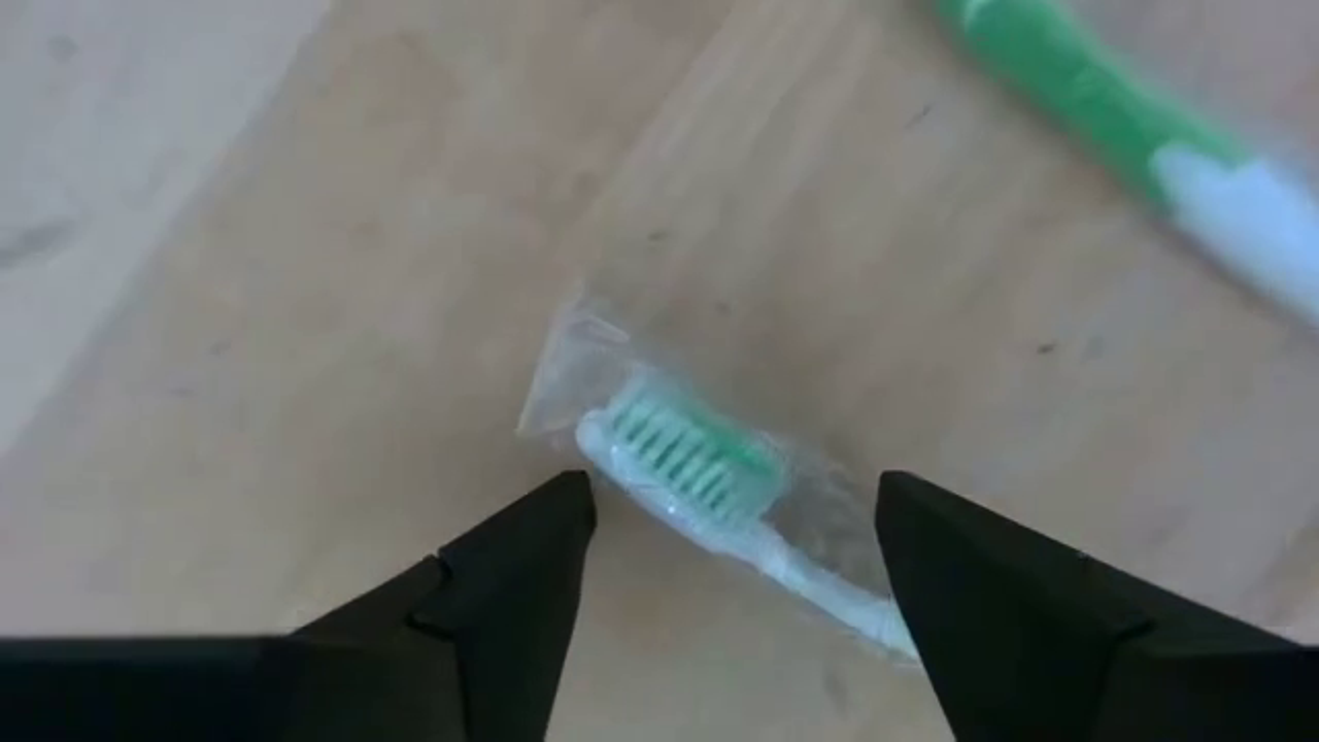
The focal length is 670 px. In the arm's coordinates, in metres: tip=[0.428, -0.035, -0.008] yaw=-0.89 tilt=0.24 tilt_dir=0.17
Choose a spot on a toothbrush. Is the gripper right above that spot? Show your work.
Toothbrush: at (1233, 203)
Spot straight below the gripper: (726, 494)
Offset right in the picture ≈ 0.075 m
Offset up in the picture ≈ 0.046 m
Picture right, in the arm's axes = (cos(yaw), sin(yaw)) = (cos(-0.89), sin(-0.89)) = (0.629, -0.777)
Picture up, in the arm's axes = (-sin(yaw), cos(yaw)) = (0.777, 0.629)
Move = offset right · picture right + offset up · picture up = 0.075 · (0.629, -0.777) + 0.046 · (0.777, 0.629) = (0.083, -0.029) m
New position = tip + move = (0.428, -0.035) + (0.083, -0.029) = (0.511, -0.064) m
Length of the move = √(0.083² + (-0.029)²) = 0.088 m
Lined up (within 0.02 m)? 0.088 ≥ 0.02, so no
